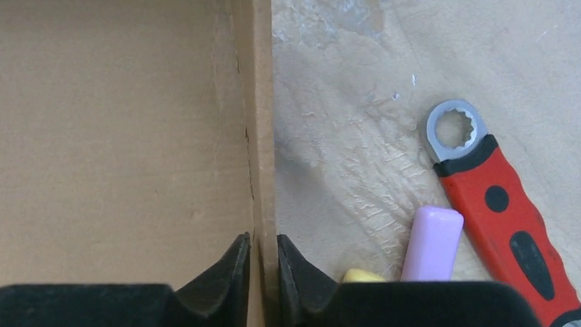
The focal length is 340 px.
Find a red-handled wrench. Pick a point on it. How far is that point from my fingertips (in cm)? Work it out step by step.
Where the fingertips would meet: at (263, 233), depth ~ 14.8 cm
Red-handled wrench: at (505, 227), depth ~ 17.2 cm
Ahead = object depth - fingertip depth = 17.2 - 14.8 = 2.4 cm
Right of the fingertips ~ 12.4 cm
Down from the fingertips ~ 0.2 cm
Distance = sqrt(ahead**2 + right**2 + down**2) = sqrt(2.4**2 + 12.4**2 + 0.2**2) = 12.6 cm
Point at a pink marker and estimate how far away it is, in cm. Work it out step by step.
Pixel: (439, 222)
Edge pixels: (410, 241), (456, 251)
Apparent span = sqrt((456 - 410)**2 + (251 - 241)**2) = 47 px
Physical span ~ 2.2 cm
Distance from the camera = focal length * physical span / apparent span = 340 * 2.2 / 47 = 15.9 cm
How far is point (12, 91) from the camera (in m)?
0.163
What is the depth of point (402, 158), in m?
0.182
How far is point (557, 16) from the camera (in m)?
0.185
